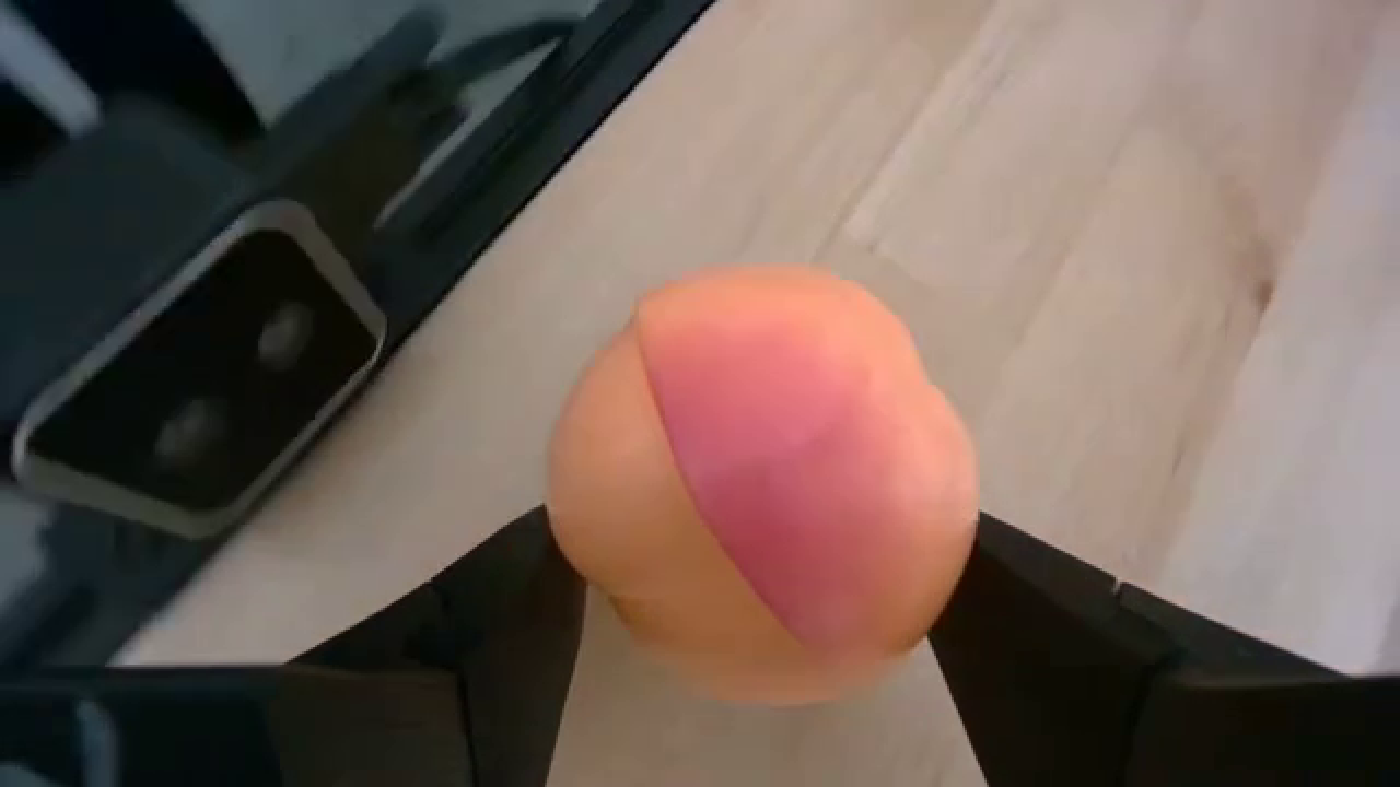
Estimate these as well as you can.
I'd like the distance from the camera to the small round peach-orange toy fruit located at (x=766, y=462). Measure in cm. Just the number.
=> 7.3
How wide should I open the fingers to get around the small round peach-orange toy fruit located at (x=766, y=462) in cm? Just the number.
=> 4.7
